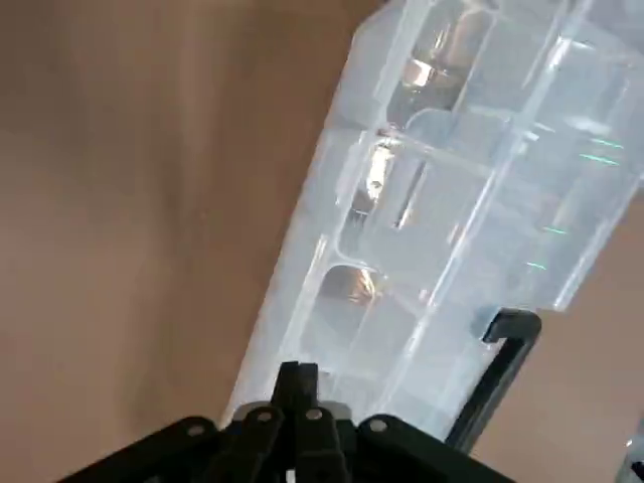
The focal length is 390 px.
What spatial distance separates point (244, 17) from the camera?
0.22m

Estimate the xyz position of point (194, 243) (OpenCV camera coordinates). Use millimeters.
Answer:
(-85, 0, 256)

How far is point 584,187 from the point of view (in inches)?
11.71

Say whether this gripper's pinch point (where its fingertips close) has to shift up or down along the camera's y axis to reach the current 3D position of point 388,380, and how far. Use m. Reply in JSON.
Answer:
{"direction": "down", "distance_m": 0.056}

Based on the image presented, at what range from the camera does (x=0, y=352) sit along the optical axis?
0.26 m

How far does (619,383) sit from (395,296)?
271mm

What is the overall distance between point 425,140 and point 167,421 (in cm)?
28.3

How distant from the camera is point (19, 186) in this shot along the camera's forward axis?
0.740ft

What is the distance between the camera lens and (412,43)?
21.6cm

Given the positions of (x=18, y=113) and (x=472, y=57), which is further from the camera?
(x=472, y=57)

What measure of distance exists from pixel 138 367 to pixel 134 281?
6.9 centimetres

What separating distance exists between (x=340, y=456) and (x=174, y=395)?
0.823 feet

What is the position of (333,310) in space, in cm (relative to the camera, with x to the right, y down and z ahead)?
(0.7, 4.9, 28.3)

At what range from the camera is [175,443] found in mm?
97

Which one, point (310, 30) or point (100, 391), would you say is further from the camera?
point (100, 391)

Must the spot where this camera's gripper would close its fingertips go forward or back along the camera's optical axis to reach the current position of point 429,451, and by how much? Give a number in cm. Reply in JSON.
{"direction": "back", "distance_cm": 6.4}

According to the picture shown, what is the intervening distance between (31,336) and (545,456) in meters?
0.47

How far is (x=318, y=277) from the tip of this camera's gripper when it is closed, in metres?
0.10

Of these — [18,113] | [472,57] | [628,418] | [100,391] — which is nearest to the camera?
[18,113]

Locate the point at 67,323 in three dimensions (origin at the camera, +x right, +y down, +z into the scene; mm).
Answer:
(-172, 54, 260)

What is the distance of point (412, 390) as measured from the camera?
323mm

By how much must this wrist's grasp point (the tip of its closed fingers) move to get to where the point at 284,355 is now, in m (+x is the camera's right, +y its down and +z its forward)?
(-0.017, 0.020, 0.102)

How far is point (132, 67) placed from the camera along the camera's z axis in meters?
0.21

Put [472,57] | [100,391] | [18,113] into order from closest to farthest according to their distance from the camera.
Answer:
1. [18,113]
2. [472,57]
3. [100,391]

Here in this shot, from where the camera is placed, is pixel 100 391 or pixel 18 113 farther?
pixel 100 391

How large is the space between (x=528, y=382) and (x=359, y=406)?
0.553ft

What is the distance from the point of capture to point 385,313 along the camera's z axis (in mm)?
293
